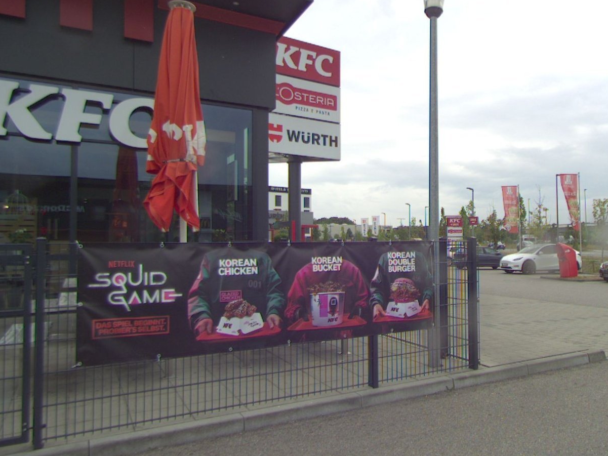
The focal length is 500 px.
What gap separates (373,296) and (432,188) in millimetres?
1418

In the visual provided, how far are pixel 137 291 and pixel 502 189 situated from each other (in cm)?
4173

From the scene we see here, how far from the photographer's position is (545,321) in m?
8.00

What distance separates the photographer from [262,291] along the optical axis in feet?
13.1

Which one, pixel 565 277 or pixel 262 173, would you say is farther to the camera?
pixel 565 277

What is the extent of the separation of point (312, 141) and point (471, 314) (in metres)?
39.8

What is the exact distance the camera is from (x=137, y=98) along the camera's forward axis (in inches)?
395

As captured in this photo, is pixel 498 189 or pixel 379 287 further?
pixel 498 189

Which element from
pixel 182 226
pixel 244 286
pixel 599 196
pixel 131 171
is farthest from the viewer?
pixel 599 196

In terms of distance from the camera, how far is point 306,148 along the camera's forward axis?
47075mm

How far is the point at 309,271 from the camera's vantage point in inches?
164

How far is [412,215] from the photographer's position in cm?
7667

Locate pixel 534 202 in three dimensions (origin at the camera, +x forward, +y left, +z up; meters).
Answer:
(36.46, -17.83, 1.88)

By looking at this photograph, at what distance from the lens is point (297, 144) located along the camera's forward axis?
46.6 metres

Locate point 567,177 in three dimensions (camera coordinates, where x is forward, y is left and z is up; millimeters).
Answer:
(33573, -18884, 3474)

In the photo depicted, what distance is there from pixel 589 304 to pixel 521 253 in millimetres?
15676

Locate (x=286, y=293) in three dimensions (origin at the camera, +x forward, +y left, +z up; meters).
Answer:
(4.03, 0.13, -0.50)

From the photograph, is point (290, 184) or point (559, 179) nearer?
point (559, 179)

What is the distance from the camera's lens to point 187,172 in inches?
256

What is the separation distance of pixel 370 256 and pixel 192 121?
3.39 meters

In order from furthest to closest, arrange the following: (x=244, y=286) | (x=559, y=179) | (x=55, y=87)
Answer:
(x=559, y=179)
(x=55, y=87)
(x=244, y=286)

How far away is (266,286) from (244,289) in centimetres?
16

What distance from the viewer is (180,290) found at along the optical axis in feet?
12.2
